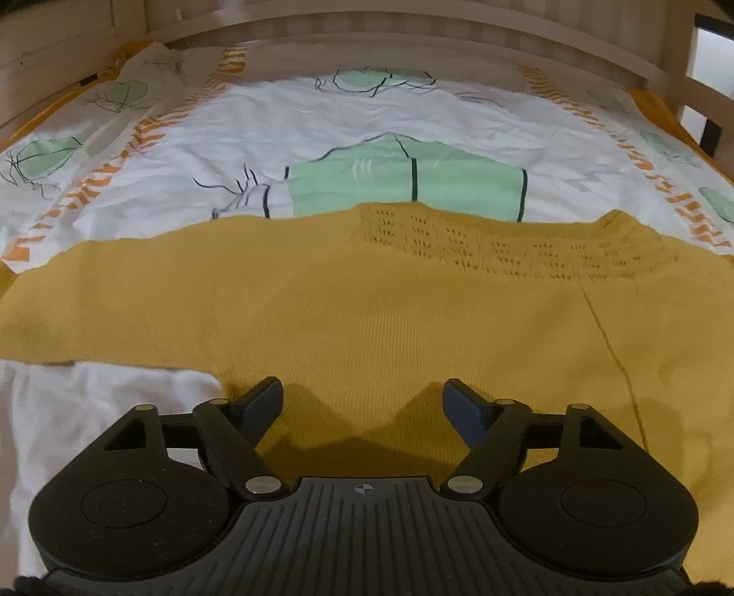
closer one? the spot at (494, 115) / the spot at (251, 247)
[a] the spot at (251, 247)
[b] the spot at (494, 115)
[a]
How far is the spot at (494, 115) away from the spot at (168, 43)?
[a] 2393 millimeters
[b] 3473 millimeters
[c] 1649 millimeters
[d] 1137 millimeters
[d]
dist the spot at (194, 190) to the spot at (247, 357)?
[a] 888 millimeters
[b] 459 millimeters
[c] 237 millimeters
[c]
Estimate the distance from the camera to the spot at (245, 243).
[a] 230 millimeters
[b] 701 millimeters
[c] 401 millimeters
[a]
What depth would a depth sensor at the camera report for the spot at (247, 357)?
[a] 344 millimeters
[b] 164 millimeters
[b]
